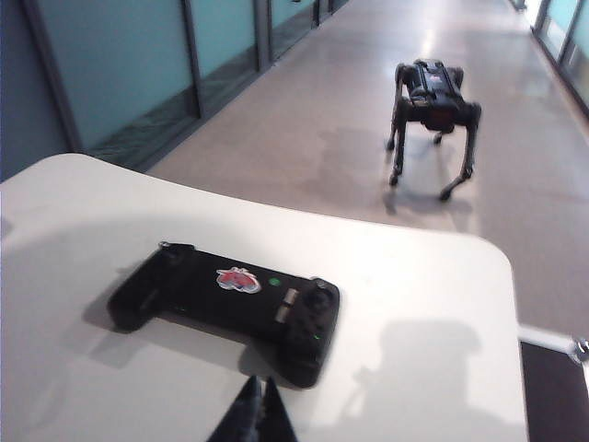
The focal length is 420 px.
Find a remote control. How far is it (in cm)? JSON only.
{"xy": [231, 298], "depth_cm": 41.7}
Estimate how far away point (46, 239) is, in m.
0.526
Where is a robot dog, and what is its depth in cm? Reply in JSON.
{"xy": [433, 114], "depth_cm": 161.9}
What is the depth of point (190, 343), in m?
0.408
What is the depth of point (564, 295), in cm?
140.8
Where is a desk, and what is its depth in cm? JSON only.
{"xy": [414, 305], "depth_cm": 45.3}
